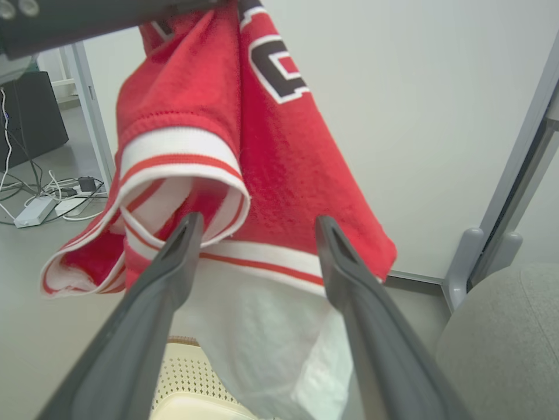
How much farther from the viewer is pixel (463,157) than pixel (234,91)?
That's about 47.7cm.
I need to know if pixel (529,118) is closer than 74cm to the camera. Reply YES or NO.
YES
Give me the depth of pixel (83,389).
I'd say 4.9cm.
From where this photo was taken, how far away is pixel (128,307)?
Roughly 6.6cm from the viewpoint.
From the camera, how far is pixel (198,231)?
Estimated at 9.5cm.
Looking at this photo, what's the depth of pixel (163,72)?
Its depth is about 9.4cm.
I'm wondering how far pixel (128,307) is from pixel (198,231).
I'd say 3.5cm.
